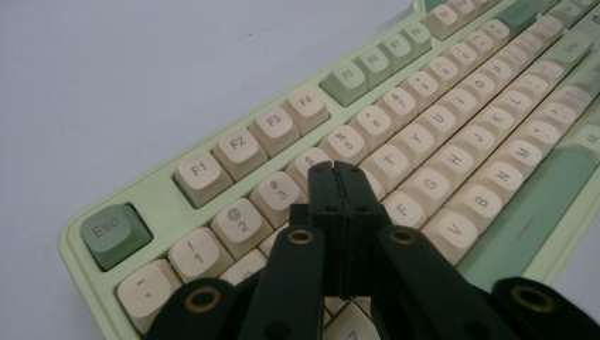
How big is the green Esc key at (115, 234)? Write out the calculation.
Physical size ~ 1.8 cm
Opposite edges: (100, 211), (128, 254)
Size in pixels = sqrt((128 - 100)**2 + (254 - 211)**2) = 51 px
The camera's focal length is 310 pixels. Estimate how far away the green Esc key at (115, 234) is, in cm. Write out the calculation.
Distance = focal length * physical size / size in pixels = 310 * 1.8 / 51 = 10.9 cm
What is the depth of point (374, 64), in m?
0.160
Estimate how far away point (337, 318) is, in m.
0.101
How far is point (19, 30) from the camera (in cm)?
22.8
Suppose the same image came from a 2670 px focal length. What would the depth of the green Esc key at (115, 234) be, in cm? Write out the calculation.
Distance = focal length * physical size / size in pixels = 2670 * 1.8 / 51 = 94.2 cm
